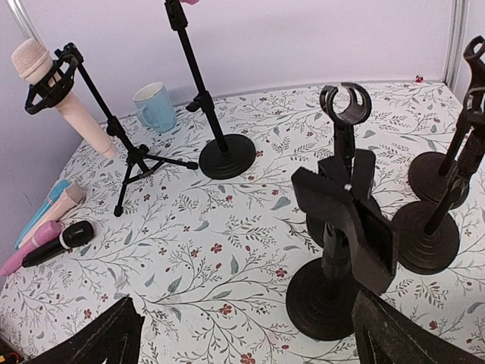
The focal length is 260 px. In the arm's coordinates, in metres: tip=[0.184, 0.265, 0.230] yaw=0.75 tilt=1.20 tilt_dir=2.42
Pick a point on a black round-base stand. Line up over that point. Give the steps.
Black round-base stand: at (320, 314)
Spot straight below the gripper: (296, 350)
Offset right in the image ≈ 0.034 m
Offset up in the image ≈ 0.039 m
Image right, in the arm's axes = (cos(yaw), sin(yaw)) = (cos(0.75), sin(0.75)) = (0.732, 0.682)
Image up, in the arm's axes = (-sin(yaw), cos(yaw)) = (-0.682, 0.732)
Move = offset right × image right + offset up × image up = 0.034 × (0.732, 0.682) + 0.039 × (-0.682, 0.732) = (-0.002, 0.052) m
Target = tip + move = (0.184, 0.265) + (-0.002, 0.052) = (0.182, 0.317) m
Length of the move = √((-0.002)² + 0.052²) = 0.052 m
Lined up before moving (within 0.02 m)? 0.052 ≥ 0.02, so no
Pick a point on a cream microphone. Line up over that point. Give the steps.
Cream microphone: at (34, 54)
Spot straight below the gripper: (296, 350)
Offset right in the image ≈ -0.230 m
Offset up in the image ≈ 0.236 m
Image right, in the arm's axes = (cos(yaw), sin(yaw)) = (cos(0.75), sin(0.75)) = (0.732, 0.682)
Image up, in the arm's axes = (-sin(yaw), cos(yaw)) = (-0.682, 0.732)
Move = offset right × image right + offset up × image up = -0.230 × (0.732, 0.682) + 0.236 × (-0.682, 0.732) = (-0.329, 0.016) m
Target = tip + move = (0.184, 0.265) + (-0.329, 0.016) = (-0.145, 0.281) m
Length of the move = √((-0.329)² + 0.016²) = 0.329 m
Lined up before moving (within 0.02 m)? 0.329 ≥ 0.02, so no
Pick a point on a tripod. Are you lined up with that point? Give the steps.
Tripod: at (70, 54)
Spot straight below the gripper: (296, 350)
Offset right in the image ≈ -0.224 m
Offset up in the image ≈ 0.291 m
Image right, in the arm's axes = (cos(yaw), sin(yaw)) = (cos(0.75), sin(0.75)) = (0.732, 0.682)
Image up, in the arm's axes = (-sin(yaw), cos(yaw)) = (-0.682, 0.732)
Move = offset right × image right + offset up × image up = -0.224 × (0.732, 0.682) + 0.291 × (-0.682, 0.732) = (-0.362, 0.060) m
Target = tip + move = (0.184, 0.265) + (-0.362, 0.060) = (-0.178, 0.325) m
Length of the move = √((-0.362)² + 0.060²) = 0.367 m
Lined up (within 0.02 m)? 0.367 ≥ 0.02, so no
